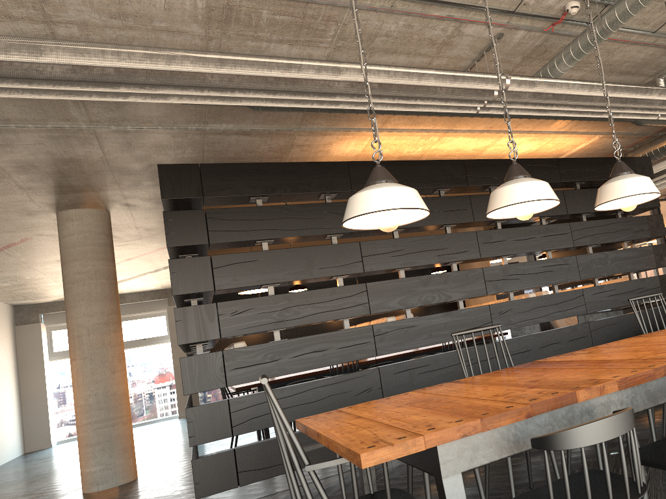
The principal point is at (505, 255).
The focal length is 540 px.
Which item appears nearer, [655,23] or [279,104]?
[279,104]

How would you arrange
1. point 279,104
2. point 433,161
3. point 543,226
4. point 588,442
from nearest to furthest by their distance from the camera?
point 588,442
point 279,104
point 433,161
point 543,226

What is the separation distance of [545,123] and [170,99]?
149 inches

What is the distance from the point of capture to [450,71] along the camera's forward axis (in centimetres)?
371

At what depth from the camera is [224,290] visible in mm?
4416

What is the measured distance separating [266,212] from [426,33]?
2090 millimetres

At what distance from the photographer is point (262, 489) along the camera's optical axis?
14.1 ft

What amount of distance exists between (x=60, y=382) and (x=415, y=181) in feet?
39.1

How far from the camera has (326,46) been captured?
3705 millimetres

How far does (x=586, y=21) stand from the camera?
157 inches

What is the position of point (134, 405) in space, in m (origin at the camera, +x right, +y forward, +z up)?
(-8.71, 12.76, -3.55)

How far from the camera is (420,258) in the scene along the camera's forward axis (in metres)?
5.25

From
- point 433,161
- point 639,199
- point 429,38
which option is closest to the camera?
point 639,199

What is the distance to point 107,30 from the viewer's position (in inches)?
123

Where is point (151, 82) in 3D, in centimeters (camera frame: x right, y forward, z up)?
(-197, 301, 96)

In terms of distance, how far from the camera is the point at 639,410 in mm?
2031

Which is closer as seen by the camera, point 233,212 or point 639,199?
point 639,199

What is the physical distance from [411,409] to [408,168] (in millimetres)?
3588

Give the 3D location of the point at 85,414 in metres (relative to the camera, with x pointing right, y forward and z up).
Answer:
(-4.52, 5.84, -1.73)

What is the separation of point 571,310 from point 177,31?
14.2 feet

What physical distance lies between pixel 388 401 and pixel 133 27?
265cm

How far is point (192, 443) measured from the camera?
409 cm
